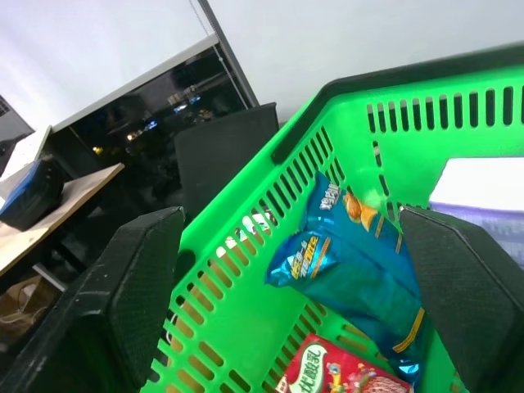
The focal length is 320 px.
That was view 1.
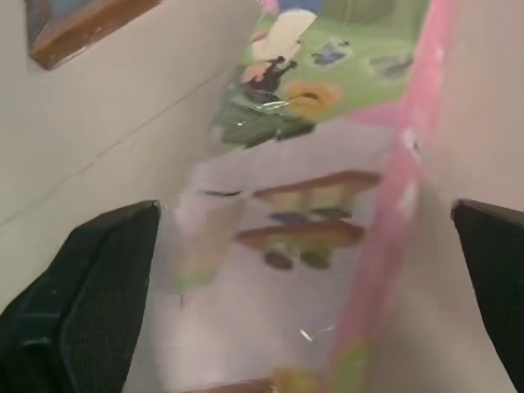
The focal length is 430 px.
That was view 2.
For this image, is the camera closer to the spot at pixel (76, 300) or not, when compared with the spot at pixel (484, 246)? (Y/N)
Y.

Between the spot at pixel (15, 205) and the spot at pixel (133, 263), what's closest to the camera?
The spot at pixel (133, 263).

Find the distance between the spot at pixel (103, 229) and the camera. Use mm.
77 mm.

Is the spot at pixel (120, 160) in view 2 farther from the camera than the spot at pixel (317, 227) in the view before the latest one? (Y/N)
N.

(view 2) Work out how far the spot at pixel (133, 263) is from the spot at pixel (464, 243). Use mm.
73 mm.

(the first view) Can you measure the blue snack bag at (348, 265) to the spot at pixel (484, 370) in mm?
212 mm.

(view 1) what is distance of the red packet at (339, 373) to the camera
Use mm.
281 mm.

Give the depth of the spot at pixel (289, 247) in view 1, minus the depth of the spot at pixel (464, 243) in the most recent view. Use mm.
197 mm.

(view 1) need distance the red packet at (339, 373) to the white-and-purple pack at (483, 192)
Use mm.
196 mm.

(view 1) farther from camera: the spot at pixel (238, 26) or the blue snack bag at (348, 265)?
The spot at pixel (238, 26).

